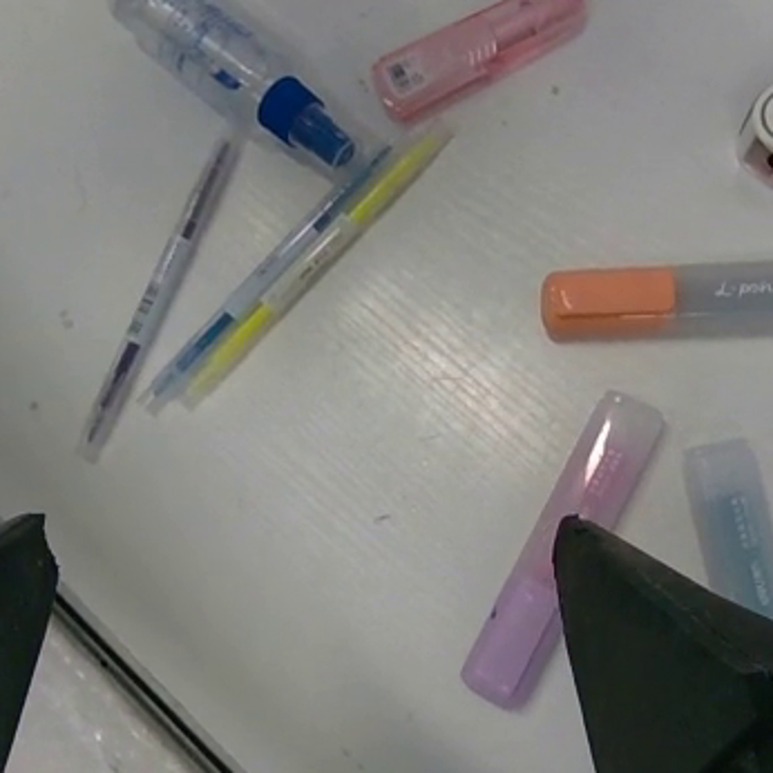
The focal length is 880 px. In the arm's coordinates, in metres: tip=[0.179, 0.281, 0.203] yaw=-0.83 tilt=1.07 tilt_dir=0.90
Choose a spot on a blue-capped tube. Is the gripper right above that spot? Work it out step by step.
Blue-capped tube: pixel (228, 59)
Going straight down, the gripper lands at: (460, 562)
Error right in the picture ≈ -0.083 m
Error up in the picture ≈ 0.199 m
Picture right, in the arm's axes = (cos(yaw), sin(yaw)) = (cos(-0.83), sin(-0.83)) = (0.675, -0.738)
Picture up, in the arm's axes = (-sin(yaw), cos(yaw)) = (0.738, 0.675)
Move = error right · picture right + error up · picture up = -0.083 · (0.675, -0.738) + 0.199 · (0.738, 0.675) = (0.091, 0.196) m
Target = tip + move = (0.179, 0.281) + (0.091, 0.196) = (0.270, 0.477) m
Length of the move = √(0.091² + 0.196²) = 0.216 m
Lined up (within 0.02 m)? 0.216 ≥ 0.02, so no
